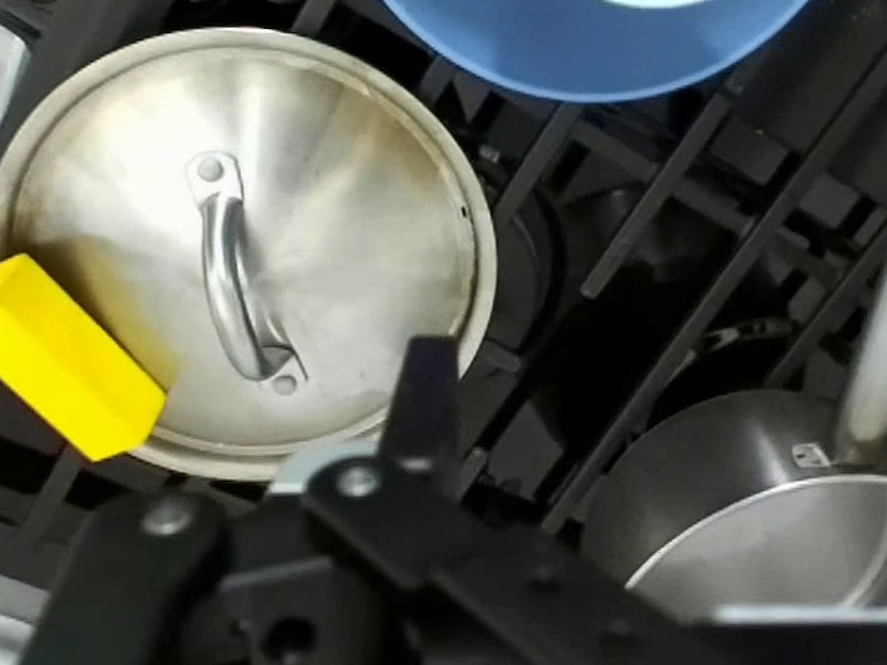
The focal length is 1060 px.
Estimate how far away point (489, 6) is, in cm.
36.3
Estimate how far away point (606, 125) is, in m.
0.433
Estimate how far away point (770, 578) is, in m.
0.534
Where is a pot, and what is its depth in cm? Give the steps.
Location: (241, 195)
Edges: (116, 338), (419, 106)
Size in pixels = √((419 - 116)² + (338 - 106)²) = 382 px
Actual size ≈ 15.3 cm
Depth = focal length · actual size / size in pixels = 1060 · 15.3 / 382 = 42.5 cm
